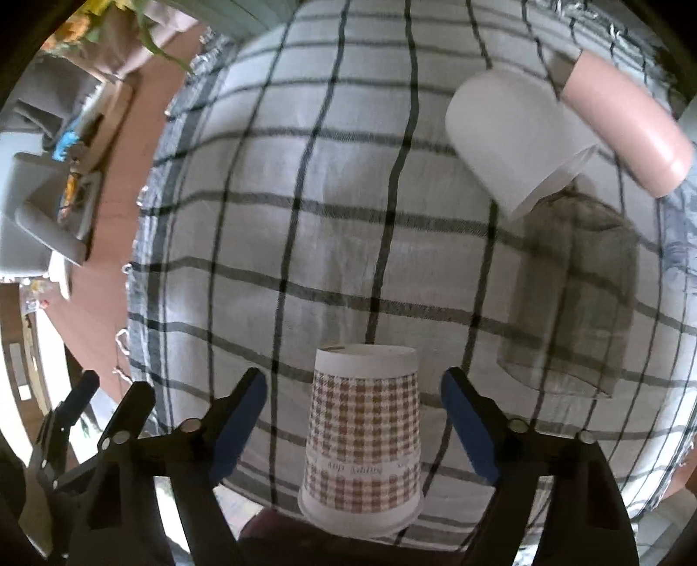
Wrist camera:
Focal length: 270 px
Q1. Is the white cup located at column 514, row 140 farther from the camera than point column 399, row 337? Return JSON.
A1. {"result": false}

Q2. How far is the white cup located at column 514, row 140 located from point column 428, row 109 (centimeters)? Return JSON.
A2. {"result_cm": 8.6}

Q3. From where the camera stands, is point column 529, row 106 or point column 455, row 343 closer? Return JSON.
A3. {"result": "point column 529, row 106"}

